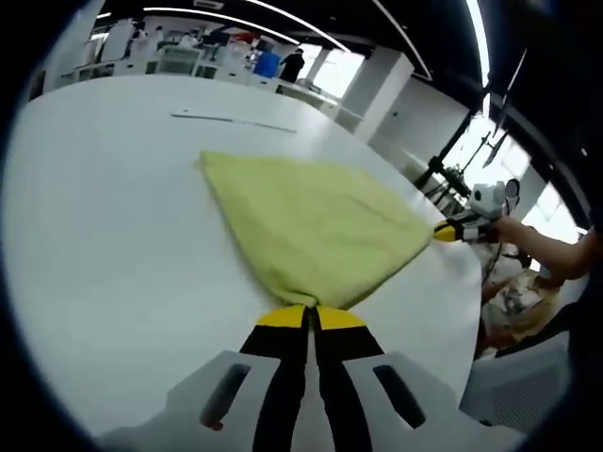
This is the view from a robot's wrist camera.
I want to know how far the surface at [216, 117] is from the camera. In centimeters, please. approximately 32.2 cm
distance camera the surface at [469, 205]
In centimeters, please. approximately 33.5 cm
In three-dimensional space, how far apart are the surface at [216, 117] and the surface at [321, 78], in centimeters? approximately 596.0 cm
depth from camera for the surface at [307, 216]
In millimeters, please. approximately 208 mm
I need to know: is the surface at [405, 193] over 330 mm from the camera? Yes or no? yes
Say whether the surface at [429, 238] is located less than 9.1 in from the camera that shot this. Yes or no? no
